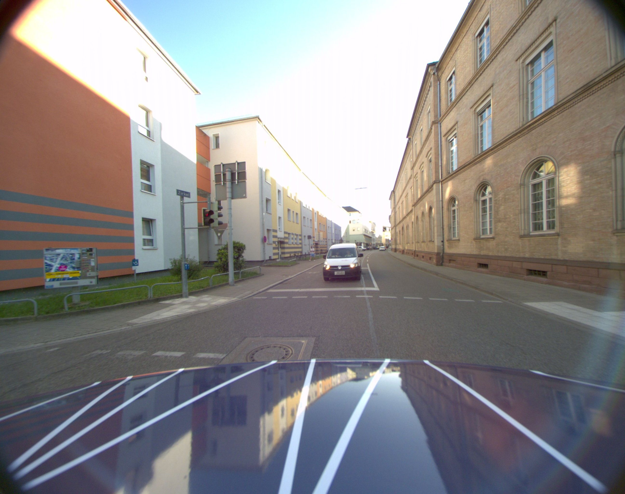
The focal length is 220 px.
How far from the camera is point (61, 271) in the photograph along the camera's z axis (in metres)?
5.57

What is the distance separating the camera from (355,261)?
35.1ft

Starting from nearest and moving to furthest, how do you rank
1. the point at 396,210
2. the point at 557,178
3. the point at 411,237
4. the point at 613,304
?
the point at 613,304, the point at 557,178, the point at 411,237, the point at 396,210

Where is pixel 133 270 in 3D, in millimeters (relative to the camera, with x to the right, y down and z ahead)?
(-7809, 896, 9514)

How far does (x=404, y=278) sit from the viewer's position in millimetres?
11815

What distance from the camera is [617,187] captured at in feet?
18.8

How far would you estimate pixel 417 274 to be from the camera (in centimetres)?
1340

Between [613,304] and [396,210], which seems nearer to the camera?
[613,304]

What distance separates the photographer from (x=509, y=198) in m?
9.41

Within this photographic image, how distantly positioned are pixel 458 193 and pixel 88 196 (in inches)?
712

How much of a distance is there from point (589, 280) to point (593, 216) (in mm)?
1851

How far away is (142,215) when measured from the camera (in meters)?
10.5

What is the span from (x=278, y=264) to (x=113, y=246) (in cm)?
1113

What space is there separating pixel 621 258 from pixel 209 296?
39.9ft

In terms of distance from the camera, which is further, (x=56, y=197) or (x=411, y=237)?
(x=411, y=237)

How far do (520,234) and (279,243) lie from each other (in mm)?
18801

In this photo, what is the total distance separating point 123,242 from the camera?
9.59 m

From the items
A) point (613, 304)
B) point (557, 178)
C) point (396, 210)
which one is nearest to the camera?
point (613, 304)

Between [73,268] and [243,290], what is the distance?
497 centimetres

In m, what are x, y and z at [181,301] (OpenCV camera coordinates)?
(-4.38, 1.73, 7.28)

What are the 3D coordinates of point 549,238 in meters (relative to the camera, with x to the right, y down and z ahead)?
(8.40, -0.39, 7.81)

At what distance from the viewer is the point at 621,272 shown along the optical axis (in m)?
5.68

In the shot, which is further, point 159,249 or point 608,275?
point 159,249
